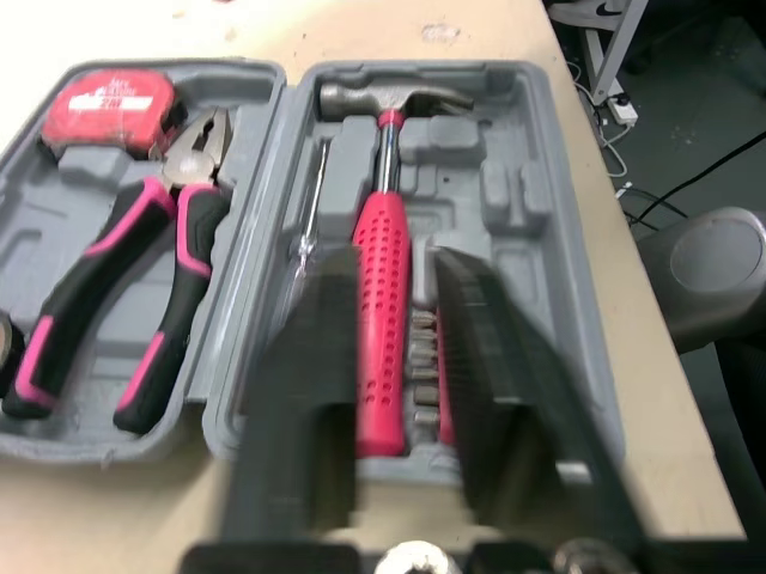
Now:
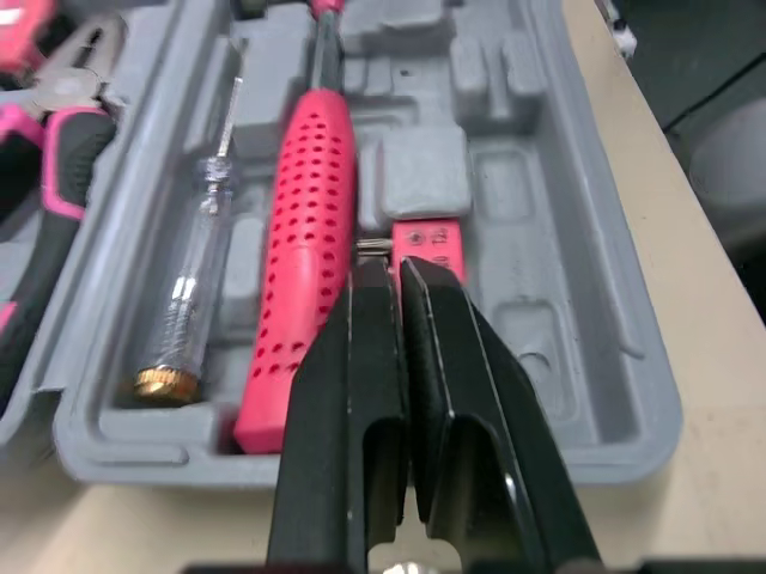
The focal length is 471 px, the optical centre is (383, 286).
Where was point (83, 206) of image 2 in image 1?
[207, 264]
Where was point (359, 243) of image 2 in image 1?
[413, 312]
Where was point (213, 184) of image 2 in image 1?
[304, 255]
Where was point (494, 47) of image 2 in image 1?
[515, 170]
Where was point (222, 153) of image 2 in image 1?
[308, 231]
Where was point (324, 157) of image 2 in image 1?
[389, 245]
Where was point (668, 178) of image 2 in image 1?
[634, 282]
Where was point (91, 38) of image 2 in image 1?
[205, 127]
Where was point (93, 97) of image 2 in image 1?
[209, 176]
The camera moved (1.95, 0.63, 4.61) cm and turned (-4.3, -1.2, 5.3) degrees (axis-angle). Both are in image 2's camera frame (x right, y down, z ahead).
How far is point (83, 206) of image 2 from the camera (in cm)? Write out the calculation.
Same point in image 1: (207, 264)
Lens distortion: small
Corrected for the turn = (207, 264) rotated by (4.3, 1.2, -5.3) degrees = (214, 245)
Shift in x = 214 - 83 = 131 px
Pixels from centre = 214 - 383 = -169 px
Depth = (focal length * move right - pixels from centre * move ahead) / shift = (471 * 1.95 - (-169) * 4.61) / 131 = (918.45 - (-779.09)) / 131 = 1697.54 / 131 = 13.0 cm
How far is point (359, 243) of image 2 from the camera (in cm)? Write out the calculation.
Same point in image 1: (413, 312)
Lens distortion: small
Corrected for the turn = (413, 312) rotated by (4.3, 1.2, -5.3) degrees = (424, 273)
Shift in x = 424 - 359 = 65 px
Pixels from centre = 424 - 383 = 41 px
Depth = (focal length * move right - pixels from centre * move ahead) / shift = (471 * 1.95 - 41 * 4.61) / 65 = (918.45 - 189.01) / 65 = 729.44 / 65 = 11.2 cm
